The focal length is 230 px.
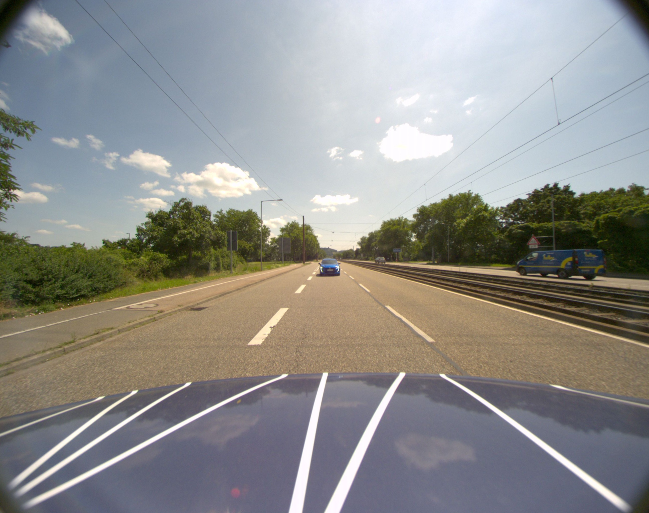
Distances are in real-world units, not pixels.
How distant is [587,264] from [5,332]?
2429 cm

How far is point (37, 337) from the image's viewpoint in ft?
15.6

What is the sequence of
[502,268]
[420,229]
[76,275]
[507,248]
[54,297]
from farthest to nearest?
[420,229], [507,248], [502,268], [76,275], [54,297]

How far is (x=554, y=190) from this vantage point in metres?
34.7

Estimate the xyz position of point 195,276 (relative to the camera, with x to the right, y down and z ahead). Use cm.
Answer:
(-910, 121, 1599)

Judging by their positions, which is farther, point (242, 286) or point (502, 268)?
point (502, 268)

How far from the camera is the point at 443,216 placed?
5730 centimetres

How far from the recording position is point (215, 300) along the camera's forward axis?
368 inches

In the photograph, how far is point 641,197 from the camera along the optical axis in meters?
32.0

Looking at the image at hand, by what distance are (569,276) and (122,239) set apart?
59915 millimetres

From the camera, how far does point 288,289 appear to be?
1243cm

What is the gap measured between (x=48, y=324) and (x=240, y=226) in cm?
5893

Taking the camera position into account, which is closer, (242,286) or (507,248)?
(242,286)

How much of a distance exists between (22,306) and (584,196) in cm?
5706

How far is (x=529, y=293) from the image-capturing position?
31.0 ft

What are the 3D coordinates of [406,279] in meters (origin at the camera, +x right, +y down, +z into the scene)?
(5.32, 1.37, 15.10)

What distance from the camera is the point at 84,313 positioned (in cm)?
669

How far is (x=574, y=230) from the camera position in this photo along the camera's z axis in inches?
962

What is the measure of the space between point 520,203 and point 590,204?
7.73 metres

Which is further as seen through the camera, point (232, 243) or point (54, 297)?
point (232, 243)

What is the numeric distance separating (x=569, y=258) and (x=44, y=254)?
25.9 metres

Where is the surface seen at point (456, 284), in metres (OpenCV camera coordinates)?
(7.78, 1.49, 13.56)

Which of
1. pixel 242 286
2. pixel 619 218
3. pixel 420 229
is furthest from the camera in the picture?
pixel 420 229
